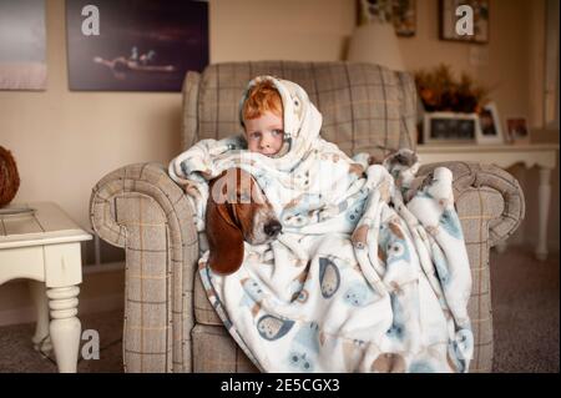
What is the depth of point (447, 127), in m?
1.850
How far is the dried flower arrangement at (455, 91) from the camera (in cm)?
183.9
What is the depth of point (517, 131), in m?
1.783
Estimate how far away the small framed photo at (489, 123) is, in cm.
192.3
